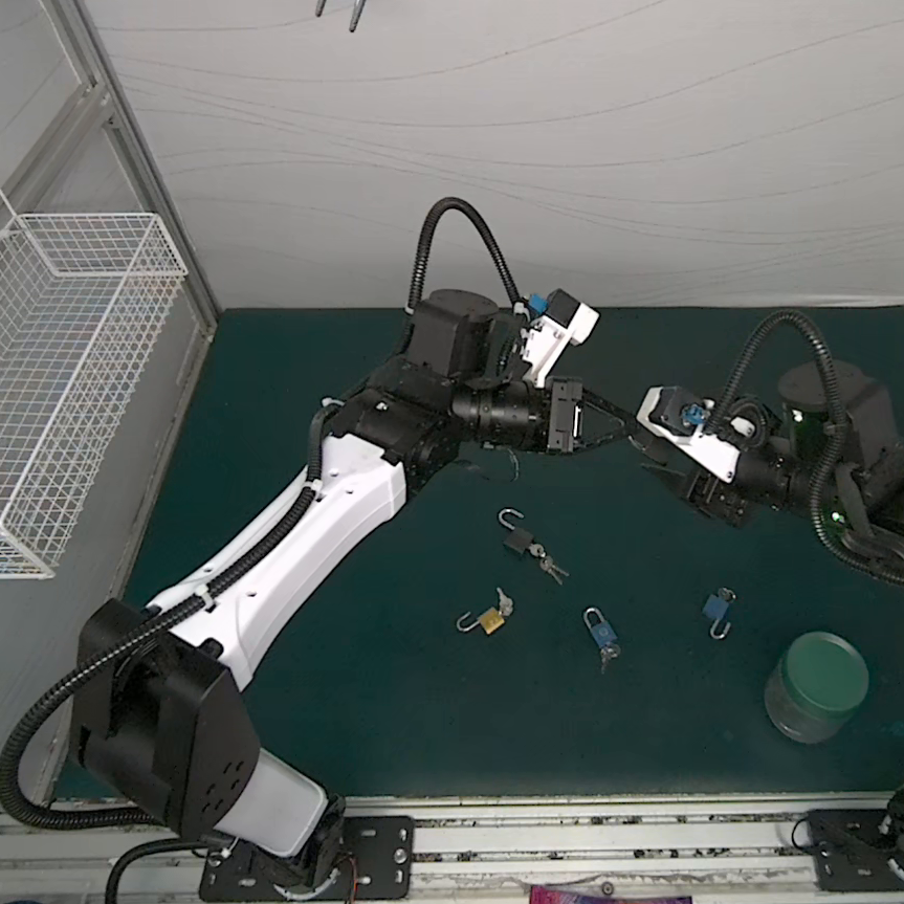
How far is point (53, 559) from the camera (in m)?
0.603
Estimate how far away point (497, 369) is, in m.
0.648
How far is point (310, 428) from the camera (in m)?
0.561
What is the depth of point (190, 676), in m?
0.414
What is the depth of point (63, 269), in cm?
82.3
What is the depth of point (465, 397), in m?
0.643
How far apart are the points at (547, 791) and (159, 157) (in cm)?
94.2
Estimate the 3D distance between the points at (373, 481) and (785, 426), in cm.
29.4
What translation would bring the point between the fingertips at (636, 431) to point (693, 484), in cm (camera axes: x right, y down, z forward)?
3.9, 3.9, -7.7
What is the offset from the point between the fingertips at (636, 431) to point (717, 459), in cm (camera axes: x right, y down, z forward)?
5.4, 1.7, -9.4
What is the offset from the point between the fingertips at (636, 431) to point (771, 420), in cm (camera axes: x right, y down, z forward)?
10.8, -1.3, -6.0
